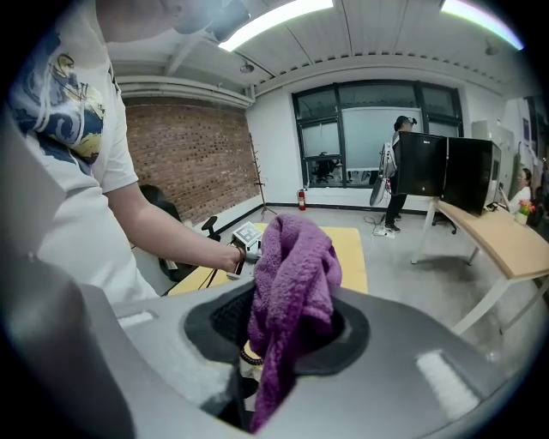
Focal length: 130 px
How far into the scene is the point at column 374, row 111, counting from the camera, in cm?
164.2 centimeters from the camera.
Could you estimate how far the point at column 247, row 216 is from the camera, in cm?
280.3 centimeters, roughly.
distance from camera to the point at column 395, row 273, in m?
Looks like 0.915 meters.
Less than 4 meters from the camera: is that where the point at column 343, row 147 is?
yes
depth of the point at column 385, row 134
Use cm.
Roughly 171.2 centimeters.
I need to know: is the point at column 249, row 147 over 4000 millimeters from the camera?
no
